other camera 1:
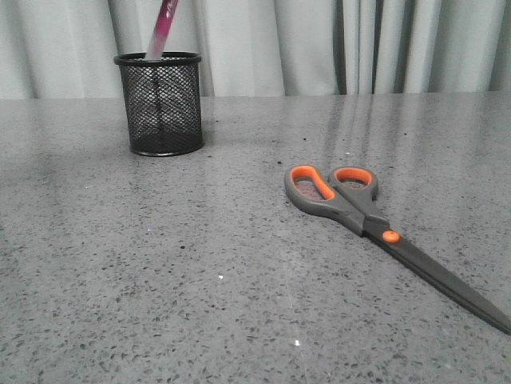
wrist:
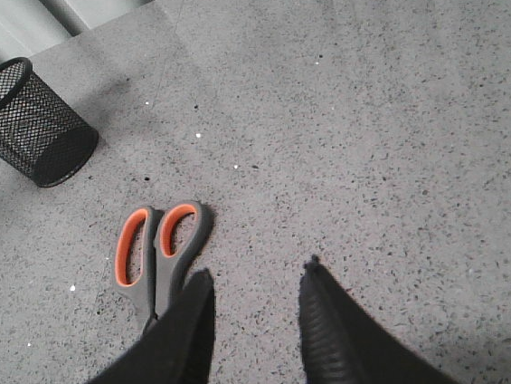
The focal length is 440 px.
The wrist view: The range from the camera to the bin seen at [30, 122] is 0.409 m.
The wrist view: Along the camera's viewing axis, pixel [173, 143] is 0.402 m out.
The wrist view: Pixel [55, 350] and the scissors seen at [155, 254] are 0.095 m apart.
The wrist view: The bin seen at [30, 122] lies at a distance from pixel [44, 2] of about 0.340 m.
